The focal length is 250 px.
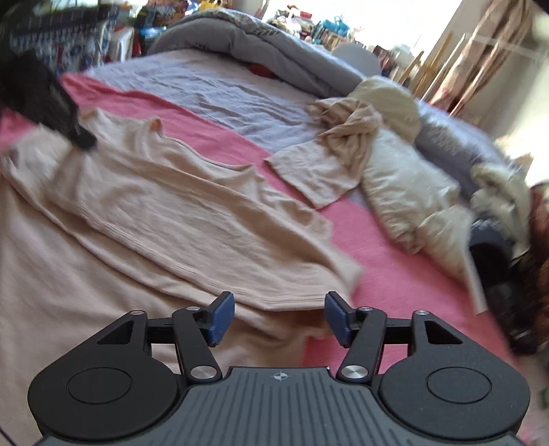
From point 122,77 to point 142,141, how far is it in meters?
0.298

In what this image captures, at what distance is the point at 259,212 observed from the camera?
250 mm

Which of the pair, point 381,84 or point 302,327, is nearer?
point 302,327

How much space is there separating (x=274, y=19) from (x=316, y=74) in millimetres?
1957

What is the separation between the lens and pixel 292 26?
6.247ft

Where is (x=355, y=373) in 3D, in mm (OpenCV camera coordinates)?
(19, 34, 55)

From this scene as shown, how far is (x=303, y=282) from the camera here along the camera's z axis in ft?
0.700

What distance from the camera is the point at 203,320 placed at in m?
0.090

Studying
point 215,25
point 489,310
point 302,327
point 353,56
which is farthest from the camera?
point 353,56

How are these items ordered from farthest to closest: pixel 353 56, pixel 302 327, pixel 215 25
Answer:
pixel 353 56 → pixel 215 25 → pixel 302 327

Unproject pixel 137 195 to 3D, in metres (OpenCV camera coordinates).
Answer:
(-0.136, -0.038, 0.212)

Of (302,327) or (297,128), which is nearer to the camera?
(302,327)

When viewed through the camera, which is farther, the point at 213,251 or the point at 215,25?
the point at 215,25

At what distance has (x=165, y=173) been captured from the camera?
23.9cm

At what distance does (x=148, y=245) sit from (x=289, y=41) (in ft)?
2.823

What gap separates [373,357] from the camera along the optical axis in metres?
0.061

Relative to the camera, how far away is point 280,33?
2.237 feet

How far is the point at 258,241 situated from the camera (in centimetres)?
23.3

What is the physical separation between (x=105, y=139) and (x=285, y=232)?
0.794ft

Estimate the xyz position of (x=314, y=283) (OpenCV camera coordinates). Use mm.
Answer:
(29, 41, 217)

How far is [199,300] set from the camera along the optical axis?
179mm

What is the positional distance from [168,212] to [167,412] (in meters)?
0.202

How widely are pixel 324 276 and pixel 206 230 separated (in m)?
0.115
